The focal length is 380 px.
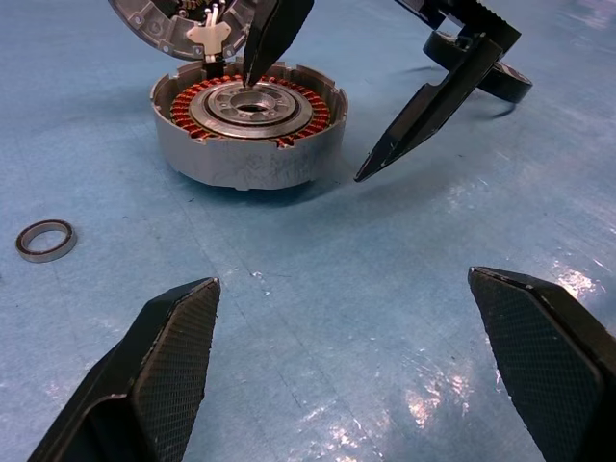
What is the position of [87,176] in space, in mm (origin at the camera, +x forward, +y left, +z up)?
(182, 107, 29)

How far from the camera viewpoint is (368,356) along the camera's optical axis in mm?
136

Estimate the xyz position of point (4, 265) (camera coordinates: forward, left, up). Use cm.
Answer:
(14.3, 11.7, -1.1)

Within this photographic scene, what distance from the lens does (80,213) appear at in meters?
0.165

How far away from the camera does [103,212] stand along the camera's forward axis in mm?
168

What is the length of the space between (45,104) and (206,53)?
102 millimetres

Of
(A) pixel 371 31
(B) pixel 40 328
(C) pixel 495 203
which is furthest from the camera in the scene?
(A) pixel 371 31

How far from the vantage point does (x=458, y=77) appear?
154 mm

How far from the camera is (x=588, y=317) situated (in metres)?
0.071

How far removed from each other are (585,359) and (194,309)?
0.077 metres

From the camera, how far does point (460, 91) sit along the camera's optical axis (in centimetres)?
15.6

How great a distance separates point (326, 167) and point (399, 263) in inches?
2.29

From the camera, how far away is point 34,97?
0.223m

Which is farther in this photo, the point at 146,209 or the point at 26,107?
the point at 26,107

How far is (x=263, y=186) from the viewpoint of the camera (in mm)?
171

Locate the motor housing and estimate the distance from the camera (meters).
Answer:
(248, 144), 0.156 meters

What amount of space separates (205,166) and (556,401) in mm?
145

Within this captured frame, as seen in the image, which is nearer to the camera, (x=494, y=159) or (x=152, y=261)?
(x=152, y=261)
